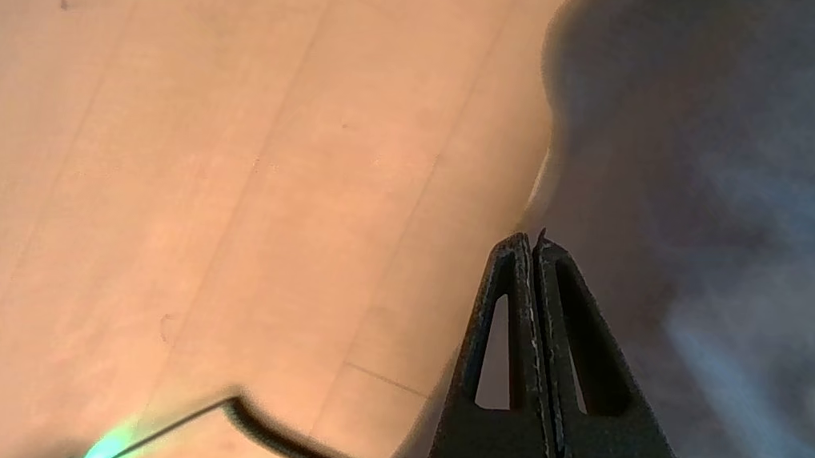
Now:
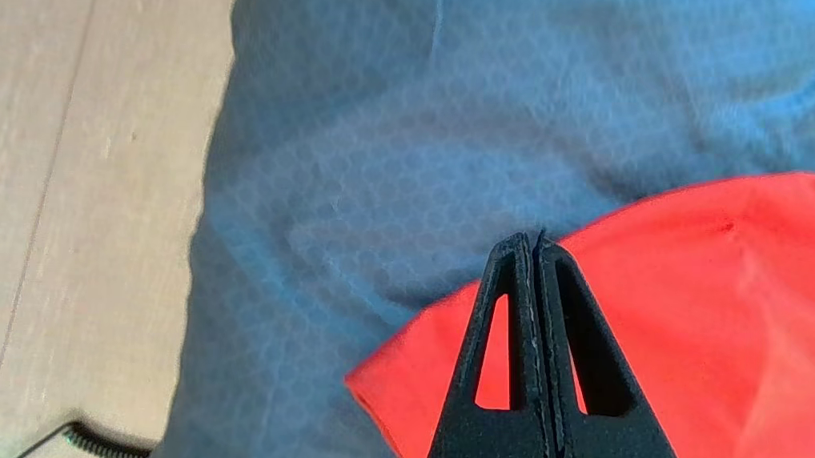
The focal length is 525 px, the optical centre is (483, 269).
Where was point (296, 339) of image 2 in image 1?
out of view
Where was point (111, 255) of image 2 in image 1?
[300, 239]
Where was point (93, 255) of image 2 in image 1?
[284, 236]
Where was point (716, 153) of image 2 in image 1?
out of view
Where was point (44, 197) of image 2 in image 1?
[254, 172]
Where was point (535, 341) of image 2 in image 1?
on the gripper
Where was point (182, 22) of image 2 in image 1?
[414, 19]
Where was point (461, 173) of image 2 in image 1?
out of view
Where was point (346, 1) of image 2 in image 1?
out of view
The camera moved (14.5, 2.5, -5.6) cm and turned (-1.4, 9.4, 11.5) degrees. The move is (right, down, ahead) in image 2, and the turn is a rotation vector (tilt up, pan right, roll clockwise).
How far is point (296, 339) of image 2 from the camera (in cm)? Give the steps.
In image 1: out of view, so can't triangulate
Depth ~ 19.2 cm
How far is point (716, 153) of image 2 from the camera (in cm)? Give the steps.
In image 1: out of view, so can't triangulate
Depth ~ 22.8 cm
